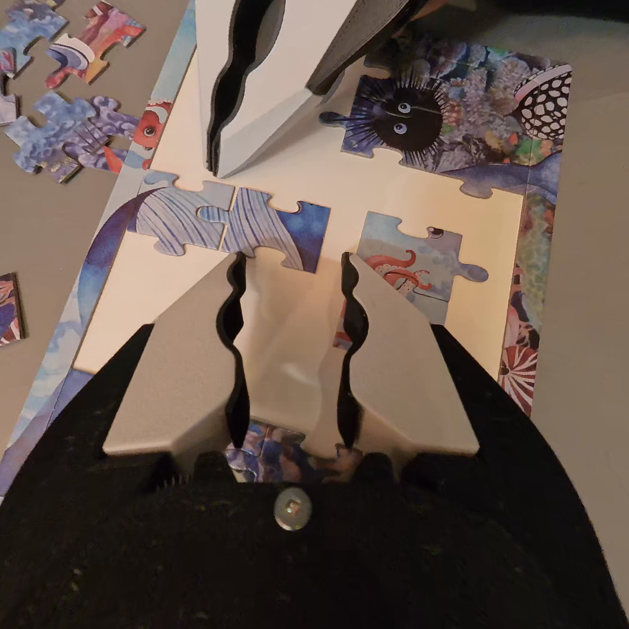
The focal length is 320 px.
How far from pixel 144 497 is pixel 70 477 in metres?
0.01

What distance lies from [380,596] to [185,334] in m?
0.07

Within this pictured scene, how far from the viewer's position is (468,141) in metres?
0.16

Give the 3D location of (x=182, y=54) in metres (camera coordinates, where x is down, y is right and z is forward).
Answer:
(-0.147, -0.075, 0.164)

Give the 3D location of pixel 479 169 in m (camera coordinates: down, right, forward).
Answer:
(-0.075, 0.083, 0.161)

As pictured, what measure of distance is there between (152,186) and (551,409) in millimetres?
215

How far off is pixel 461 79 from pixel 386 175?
0.07 metres

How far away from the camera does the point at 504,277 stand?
0.509 feet

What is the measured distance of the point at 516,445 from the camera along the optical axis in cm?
6.8

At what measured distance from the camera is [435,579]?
4.7cm

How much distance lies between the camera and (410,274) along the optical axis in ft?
0.50

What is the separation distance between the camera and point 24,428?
0.455 feet

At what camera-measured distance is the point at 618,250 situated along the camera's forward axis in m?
0.16

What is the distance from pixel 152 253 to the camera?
0.15 metres

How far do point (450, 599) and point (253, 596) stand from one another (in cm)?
2.6

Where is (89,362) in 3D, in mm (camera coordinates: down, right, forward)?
(21, -104, 143)

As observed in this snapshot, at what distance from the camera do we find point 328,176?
15.8 centimetres

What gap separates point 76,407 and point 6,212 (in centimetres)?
15.2
